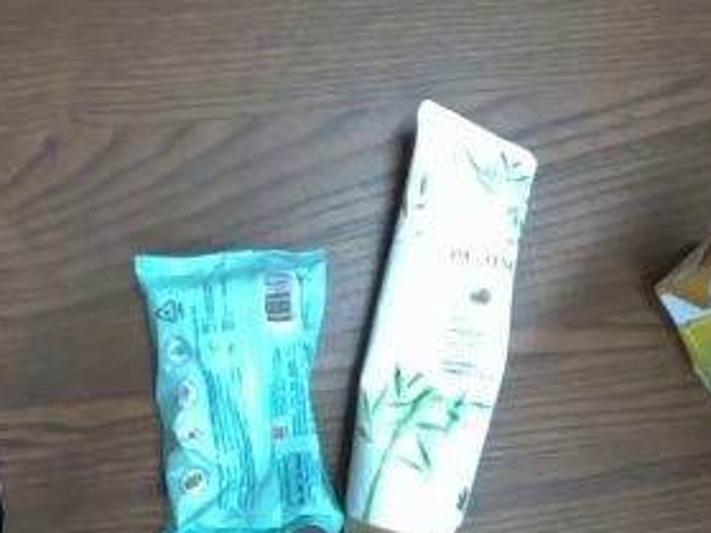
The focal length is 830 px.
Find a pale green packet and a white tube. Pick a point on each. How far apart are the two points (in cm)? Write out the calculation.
Pale green packet: pixel (238, 304), depth ≈ 36.5 cm
White tube: pixel (434, 355), depth ≈ 36.4 cm
Gap in the image plane ≈ 8.9 cm
Depth gap = 36.5 - 36.4 = 0.1 cm
Straight-line distance = √(gap in the image plane² + depth gap²) = √(8.9² + 0.1²) = 8.9 cm
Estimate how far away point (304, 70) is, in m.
0.41
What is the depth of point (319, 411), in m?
0.39
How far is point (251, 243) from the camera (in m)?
0.39
